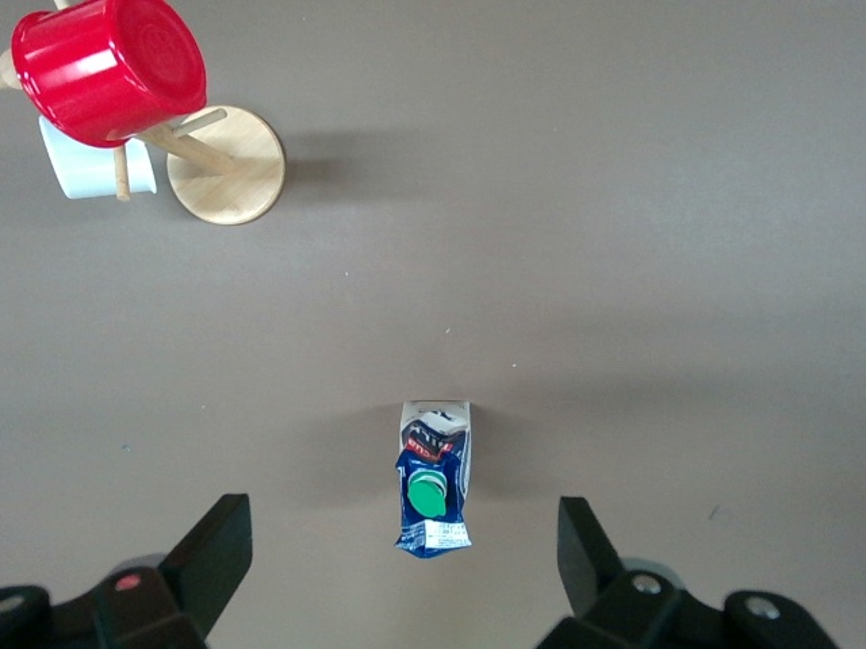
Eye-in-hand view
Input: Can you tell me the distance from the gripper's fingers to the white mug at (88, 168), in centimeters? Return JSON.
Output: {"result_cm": 39.8}
